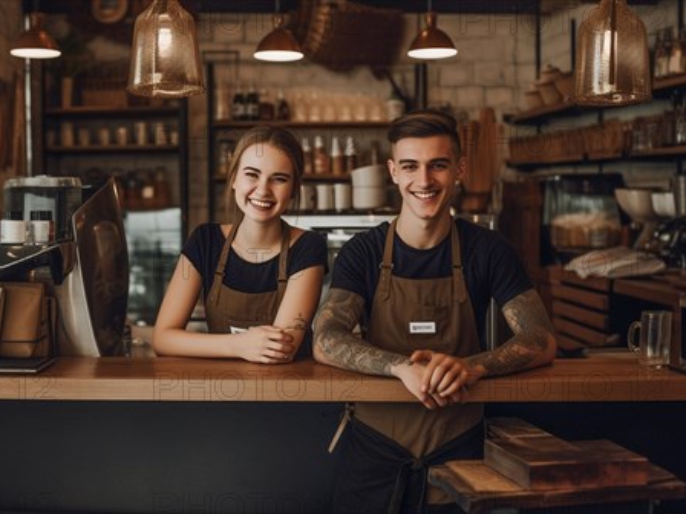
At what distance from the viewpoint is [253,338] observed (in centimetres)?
244

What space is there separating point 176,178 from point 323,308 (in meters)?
5.39

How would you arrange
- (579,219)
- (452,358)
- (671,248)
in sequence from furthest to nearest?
1. (579,219)
2. (671,248)
3. (452,358)

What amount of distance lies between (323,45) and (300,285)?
459cm

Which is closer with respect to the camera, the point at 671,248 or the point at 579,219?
the point at 671,248

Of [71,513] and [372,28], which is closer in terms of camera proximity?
[71,513]

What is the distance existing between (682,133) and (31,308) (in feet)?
12.7

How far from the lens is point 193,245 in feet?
9.19

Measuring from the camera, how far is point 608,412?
2512mm

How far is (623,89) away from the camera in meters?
2.41

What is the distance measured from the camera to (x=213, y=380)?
2.23 m

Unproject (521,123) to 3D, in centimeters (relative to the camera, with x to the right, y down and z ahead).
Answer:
(136, -102, 745)

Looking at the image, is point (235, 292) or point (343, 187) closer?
point (235, 292)

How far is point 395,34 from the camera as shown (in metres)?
7.27

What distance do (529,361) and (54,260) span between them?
123 cm

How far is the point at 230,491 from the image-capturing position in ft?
8.15

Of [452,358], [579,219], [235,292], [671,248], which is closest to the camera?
[452,358]

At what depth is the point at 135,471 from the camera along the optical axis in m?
2.49

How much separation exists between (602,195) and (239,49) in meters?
3.14

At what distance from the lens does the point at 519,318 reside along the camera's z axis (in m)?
2.42

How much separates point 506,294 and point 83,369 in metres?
1.06

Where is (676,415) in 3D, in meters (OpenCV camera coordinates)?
(0.85, 0.41, 2.53)

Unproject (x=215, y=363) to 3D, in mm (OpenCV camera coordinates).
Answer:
(-326, 271, 2463)
